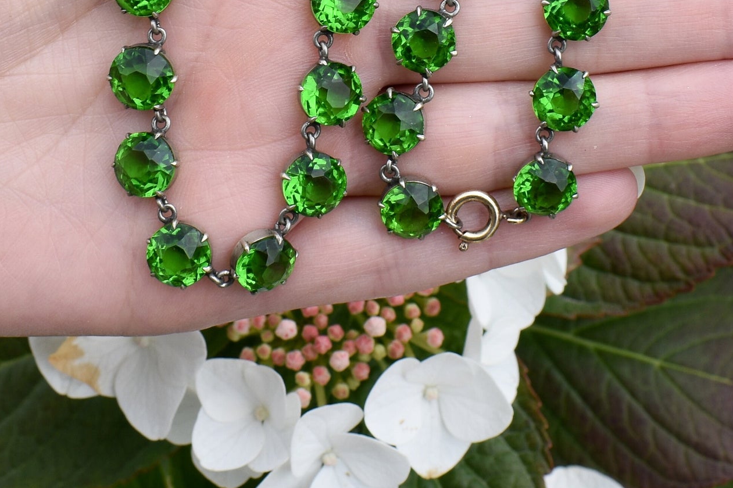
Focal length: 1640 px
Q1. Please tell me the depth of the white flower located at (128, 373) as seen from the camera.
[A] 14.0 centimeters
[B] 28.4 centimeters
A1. B

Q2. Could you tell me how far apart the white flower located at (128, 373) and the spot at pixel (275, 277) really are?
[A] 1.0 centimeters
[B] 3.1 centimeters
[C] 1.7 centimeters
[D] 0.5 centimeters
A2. B

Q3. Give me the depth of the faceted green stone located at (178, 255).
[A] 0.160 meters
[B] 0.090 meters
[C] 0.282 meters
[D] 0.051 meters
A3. C

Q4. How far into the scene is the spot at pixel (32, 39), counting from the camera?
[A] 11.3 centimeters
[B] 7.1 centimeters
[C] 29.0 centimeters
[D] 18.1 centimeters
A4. C

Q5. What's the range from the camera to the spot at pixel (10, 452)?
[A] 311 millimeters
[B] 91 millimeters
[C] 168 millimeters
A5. A

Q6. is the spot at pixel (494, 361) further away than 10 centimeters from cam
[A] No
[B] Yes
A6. B

